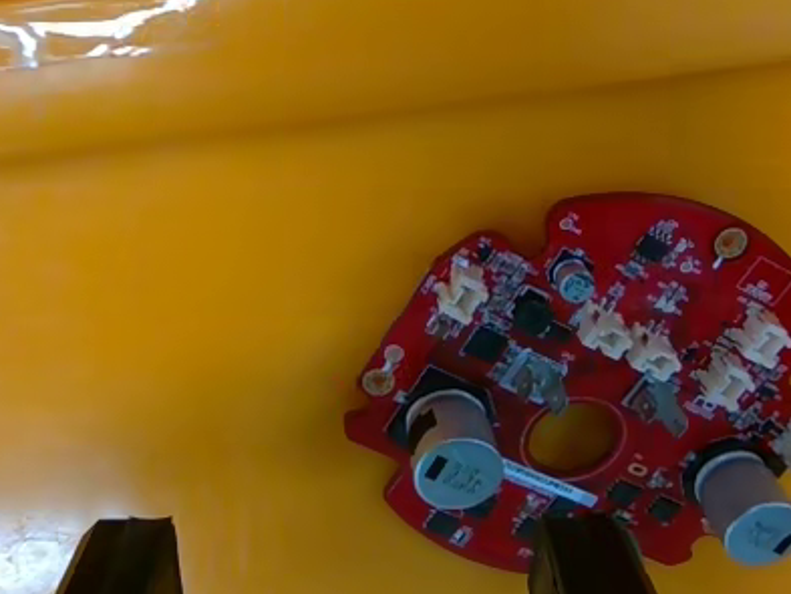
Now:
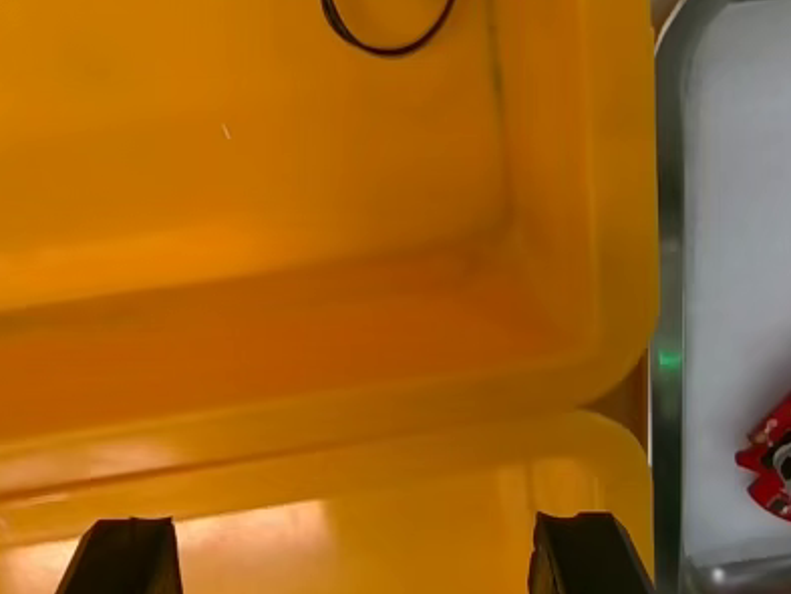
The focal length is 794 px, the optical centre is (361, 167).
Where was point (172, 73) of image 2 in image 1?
out of view
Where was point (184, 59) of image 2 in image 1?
out of view
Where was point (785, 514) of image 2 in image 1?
out of view
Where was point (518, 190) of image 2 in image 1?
out of view
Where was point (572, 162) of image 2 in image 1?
out of view
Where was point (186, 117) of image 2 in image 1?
out of view
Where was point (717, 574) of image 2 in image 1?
out of view
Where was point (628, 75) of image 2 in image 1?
out of view
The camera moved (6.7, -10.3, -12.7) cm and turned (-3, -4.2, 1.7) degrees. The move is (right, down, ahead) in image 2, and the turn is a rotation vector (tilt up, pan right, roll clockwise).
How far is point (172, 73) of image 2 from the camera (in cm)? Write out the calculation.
In image 1: out of view, so can't triangulate
Estimated depth: about 23.2 cm
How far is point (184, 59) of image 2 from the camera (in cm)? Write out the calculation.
In image 1: out of view, so can't triangulate
Estimated depth: about 23.1 cm
